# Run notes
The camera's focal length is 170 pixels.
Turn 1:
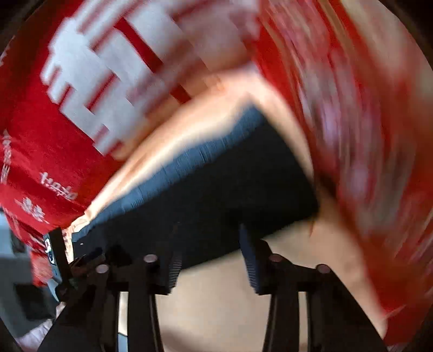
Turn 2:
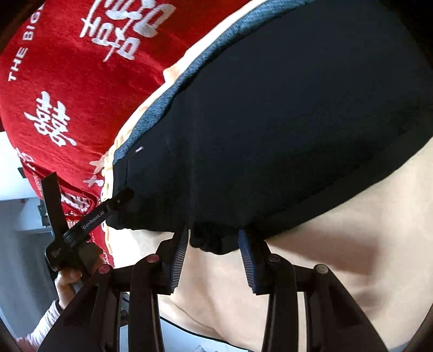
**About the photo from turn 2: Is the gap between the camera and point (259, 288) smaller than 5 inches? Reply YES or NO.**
YES.

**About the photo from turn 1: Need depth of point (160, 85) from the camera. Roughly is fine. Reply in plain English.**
The distance from the camera to point (160, 85) comes out to 8 inches.

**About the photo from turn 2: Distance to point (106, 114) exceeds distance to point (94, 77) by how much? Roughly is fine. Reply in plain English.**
Along the depth axis, point (106, 114) lies beyond point (94, 77) by 3 inches.

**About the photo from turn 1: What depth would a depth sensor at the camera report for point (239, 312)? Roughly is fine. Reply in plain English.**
From the lens, point (239, 312) is about 7 inches away.

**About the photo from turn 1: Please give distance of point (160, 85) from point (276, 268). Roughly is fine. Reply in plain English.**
The distance of point (160, 85) from point (276, 268) is about 10 inches.

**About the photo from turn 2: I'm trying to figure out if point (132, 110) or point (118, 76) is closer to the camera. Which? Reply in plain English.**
Looking at point (132, 110) and point (118, 76), what sits nearer the lens is point (118, 76).

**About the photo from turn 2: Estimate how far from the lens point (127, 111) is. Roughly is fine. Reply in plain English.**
The range from the camera to point (127, 111) is 12 inches.

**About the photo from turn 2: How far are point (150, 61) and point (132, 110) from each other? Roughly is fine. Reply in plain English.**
Straight-line distance, point (150, 61) to point (132, 110): 5 inches.

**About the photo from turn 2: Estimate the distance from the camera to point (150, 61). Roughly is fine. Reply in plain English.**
The depth at point (150, 61) is 8 inches.

